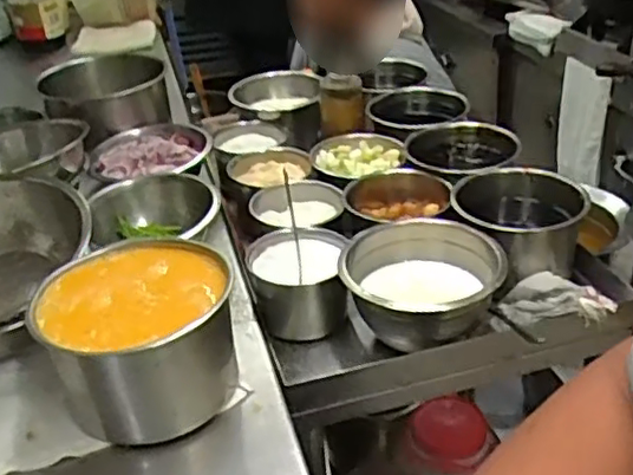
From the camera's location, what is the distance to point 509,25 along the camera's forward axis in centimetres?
185.2

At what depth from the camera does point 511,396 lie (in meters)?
1.486

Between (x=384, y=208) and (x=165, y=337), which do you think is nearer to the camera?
(x=165, y=337)

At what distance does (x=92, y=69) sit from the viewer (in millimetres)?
1113

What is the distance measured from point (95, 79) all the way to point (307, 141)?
0.350 metres

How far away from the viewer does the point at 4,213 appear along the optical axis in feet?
2.706

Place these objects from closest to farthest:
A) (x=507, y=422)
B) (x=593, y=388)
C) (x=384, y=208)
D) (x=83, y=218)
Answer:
(x=593, y=388)
(x=83, y=218)
(x=384, y=208)
(x=507, y=422)

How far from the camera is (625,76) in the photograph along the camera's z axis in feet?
4.863

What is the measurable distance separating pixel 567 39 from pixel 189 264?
130.9 cm

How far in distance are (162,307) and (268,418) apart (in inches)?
5.52

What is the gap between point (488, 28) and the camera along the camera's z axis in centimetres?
205.0

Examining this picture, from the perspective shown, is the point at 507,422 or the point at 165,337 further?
the point at 507,422

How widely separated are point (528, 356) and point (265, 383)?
0.947 ft

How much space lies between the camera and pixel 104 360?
0.607 metres

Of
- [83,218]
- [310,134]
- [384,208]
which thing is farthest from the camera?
[310,134]

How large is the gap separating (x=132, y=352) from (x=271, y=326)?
24.5cm

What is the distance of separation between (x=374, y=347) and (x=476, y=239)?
167mm

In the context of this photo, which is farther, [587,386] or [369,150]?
[369,150]

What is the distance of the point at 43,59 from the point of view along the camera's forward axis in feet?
5.610

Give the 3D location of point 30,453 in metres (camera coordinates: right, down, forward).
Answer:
(-0.253, 0.191, 0.654)

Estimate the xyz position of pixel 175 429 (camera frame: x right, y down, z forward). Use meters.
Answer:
(-0.128, 0.174, 0.667)

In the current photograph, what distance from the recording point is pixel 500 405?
149.7 cm

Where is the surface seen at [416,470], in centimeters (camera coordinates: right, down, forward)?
(15.6, 36.4, 114.0)
